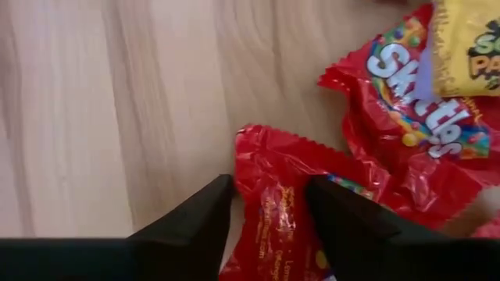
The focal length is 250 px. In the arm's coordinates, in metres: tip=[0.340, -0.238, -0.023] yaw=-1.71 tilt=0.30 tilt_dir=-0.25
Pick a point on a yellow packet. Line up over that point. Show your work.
Yellow packet: at (466, 20)
Spot straight below the gripper: (275, 187)
Gap right in the image ≈ 0.053 m
Gap up in the image ≈ 0.057 m
Image right, in the arm's axes = (cos(yaw), sin(yaw)) = (cos(-1.71), sin(-1.71)) = (-0.139, -0.990)
Image up, in the arm's axes = (-sin(yaw), cos(yaw)) = (0.990, -0.139)
Move = gap right × image right + gap up × image up = 0.053 × (-0.139, -0.990) + 0.057 × (0.990, -0.139) = (0.049, -0.060) m
New position = tip + move = (0.340, -0.238) + (0.049, -0.060) = (0.389, -0.298) m
Length of the move = √(0.049² + (-0.060)²) = 0.077 m
Lined up before moving (within 0.02 m)? 0.077 ≥ 0.02, so no
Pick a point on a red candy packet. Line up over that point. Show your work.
Red candy packet: at (431, 140)
Spot straight below the gripper: (275, 187)
Gap right in the image ≈ 0.046 m
Gap up in the image ≈ 0.022 m
Image right, in the arm's axes = (cos(yaw), sin(yaw)) = (cos(-1.71), sin(-1.71)) = (-0.139, -0.990)
Image up, in the arm's axes = (-sin(yaw), cos(yaw)) = (0.990, -0.139)
Move = gap right × image right + gap up × image up = 0.046 × (-0.139, -0.990) + 0.022 × (0.990, -0.139) = (0.015, -0.049) m
New position = tip + move = (0.340, -0.238) + (0.015, -0.049) = (0.355, -0.287) m
Length of the move = √(0.015² + (-0.049)²) = 0.051 m
Lined up before moving (within 0.02 m)? 0.051 ≥ 0.02, so no
